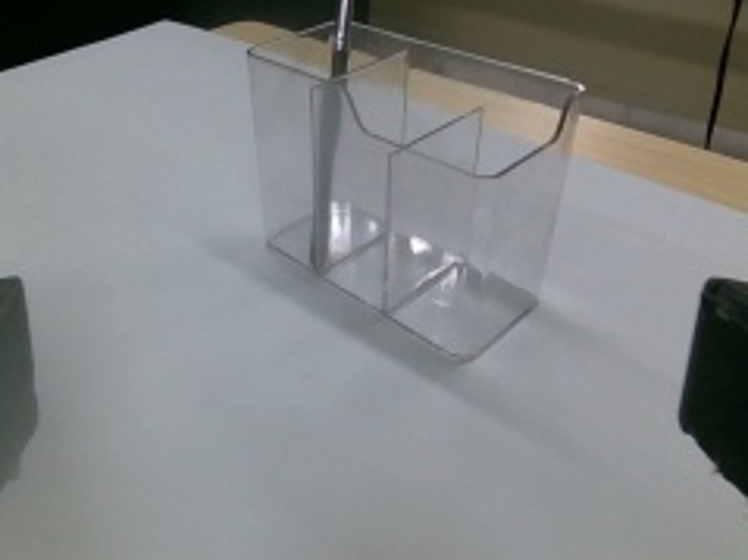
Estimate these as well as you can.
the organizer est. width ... 13.2cm.
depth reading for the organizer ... 24.5cm.
